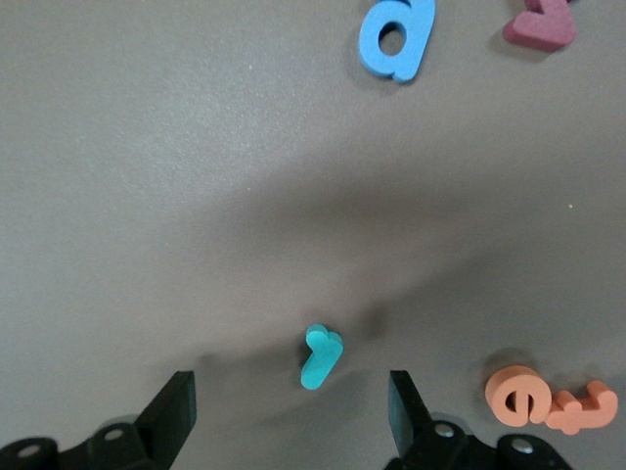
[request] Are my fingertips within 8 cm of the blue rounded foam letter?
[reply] No.
